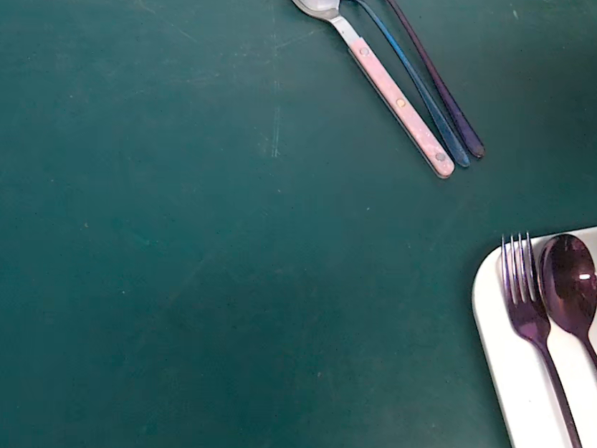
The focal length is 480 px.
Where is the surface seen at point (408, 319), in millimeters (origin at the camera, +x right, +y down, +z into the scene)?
(64, 50, 267)

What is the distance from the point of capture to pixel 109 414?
0.26 m

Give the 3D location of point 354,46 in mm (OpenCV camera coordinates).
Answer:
(41, -115, 327)

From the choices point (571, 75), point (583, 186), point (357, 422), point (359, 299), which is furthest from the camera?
point (571, 75)

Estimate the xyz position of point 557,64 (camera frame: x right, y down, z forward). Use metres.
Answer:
(0.199, -0.113, 0.334)

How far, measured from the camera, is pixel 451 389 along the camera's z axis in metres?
0.25

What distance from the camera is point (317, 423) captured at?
0.25m

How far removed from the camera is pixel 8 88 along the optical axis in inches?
12.86

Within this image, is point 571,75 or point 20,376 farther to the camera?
point 571,75

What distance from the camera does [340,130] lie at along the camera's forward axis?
313 mm

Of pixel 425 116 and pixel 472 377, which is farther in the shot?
pixel 425 116

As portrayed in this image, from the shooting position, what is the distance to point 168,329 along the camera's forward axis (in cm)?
26.9

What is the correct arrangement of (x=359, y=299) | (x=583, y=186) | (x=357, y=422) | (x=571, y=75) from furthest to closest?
1. (x=571, y=75)
2. (x=583, y=186)
3. (x=359, y=299)
4. (x=357, y=422)

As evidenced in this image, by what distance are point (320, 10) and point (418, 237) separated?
17.3cm

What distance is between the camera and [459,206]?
292 mm

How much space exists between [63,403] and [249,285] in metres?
0.10

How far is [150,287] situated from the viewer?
27.8cm

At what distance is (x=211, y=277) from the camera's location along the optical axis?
27.9 centimetres

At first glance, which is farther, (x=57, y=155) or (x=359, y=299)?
(x=57, y=155)

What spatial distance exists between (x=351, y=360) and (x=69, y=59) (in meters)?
0.25

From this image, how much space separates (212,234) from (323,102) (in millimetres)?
110

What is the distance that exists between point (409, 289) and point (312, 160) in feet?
0.32

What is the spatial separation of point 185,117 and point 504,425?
25.2cm
